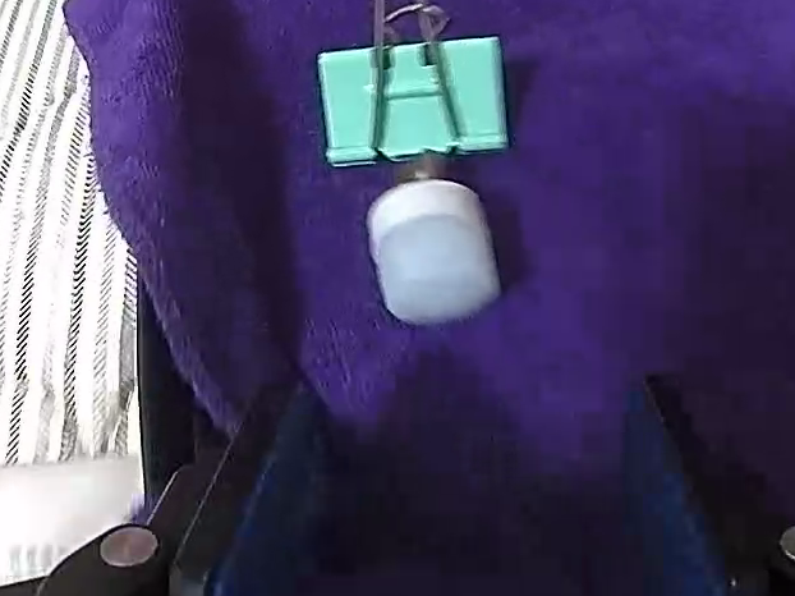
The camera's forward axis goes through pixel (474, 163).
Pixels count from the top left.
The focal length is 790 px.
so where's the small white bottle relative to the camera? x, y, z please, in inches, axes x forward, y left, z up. 6.0, 0.2, -0.4
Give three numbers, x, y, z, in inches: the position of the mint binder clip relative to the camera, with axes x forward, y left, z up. 7.2, 0.5, 0.8
